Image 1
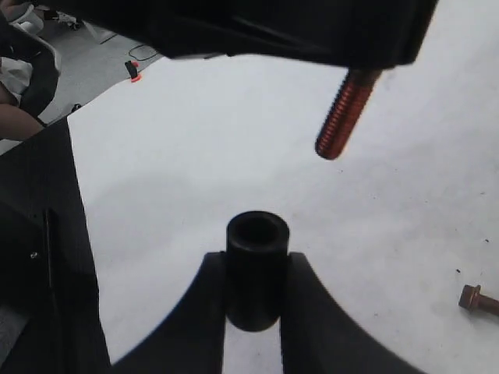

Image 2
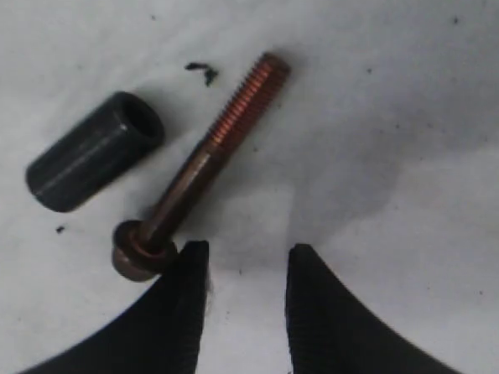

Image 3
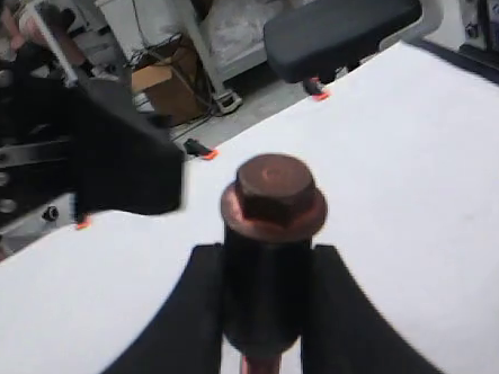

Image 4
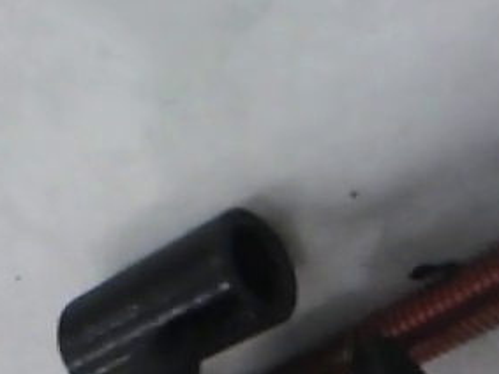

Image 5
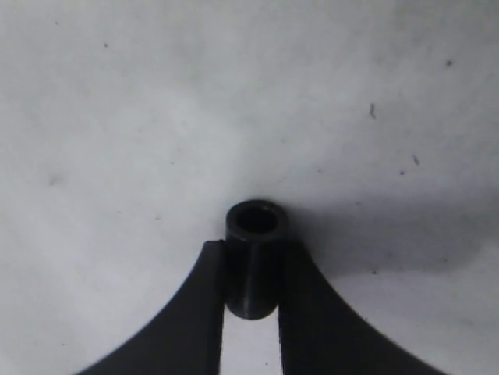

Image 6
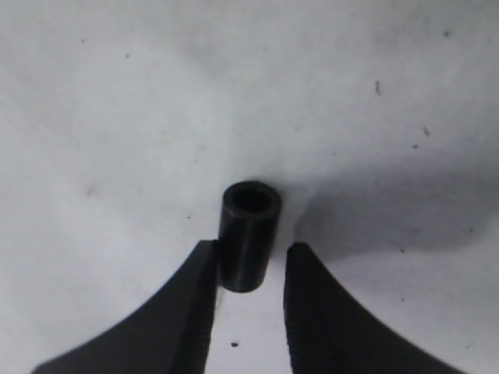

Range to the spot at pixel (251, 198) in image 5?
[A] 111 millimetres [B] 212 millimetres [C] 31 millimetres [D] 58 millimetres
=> A
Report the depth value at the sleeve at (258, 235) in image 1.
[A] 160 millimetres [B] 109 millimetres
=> B
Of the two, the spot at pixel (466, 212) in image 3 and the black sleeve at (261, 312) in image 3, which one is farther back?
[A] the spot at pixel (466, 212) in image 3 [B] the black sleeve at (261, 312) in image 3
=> A
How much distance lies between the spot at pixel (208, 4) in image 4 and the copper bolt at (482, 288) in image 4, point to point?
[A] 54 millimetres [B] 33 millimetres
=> A
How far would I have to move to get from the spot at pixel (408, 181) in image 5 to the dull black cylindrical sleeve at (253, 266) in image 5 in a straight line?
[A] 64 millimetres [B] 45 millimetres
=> B
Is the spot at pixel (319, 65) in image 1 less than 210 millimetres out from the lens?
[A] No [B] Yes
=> A
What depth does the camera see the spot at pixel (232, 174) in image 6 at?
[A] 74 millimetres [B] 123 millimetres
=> B
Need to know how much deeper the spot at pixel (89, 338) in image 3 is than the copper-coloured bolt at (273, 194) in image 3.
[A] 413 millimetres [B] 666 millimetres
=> A
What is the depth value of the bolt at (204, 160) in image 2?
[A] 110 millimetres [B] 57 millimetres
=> A
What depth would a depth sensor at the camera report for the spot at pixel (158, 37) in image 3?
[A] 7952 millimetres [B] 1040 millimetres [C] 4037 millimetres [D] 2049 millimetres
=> D
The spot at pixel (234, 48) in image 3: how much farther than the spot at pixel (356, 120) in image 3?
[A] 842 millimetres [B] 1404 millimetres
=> B
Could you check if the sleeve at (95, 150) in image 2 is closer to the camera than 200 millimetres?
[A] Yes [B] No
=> A
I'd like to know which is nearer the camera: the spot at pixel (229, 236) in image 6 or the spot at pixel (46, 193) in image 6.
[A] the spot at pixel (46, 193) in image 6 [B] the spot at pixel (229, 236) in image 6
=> B
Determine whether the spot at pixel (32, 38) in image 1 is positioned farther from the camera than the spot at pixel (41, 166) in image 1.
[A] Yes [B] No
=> A
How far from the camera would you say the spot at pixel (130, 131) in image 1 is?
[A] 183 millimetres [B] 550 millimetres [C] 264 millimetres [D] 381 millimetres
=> B
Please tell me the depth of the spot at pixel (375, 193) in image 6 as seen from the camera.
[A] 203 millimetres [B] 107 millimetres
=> B
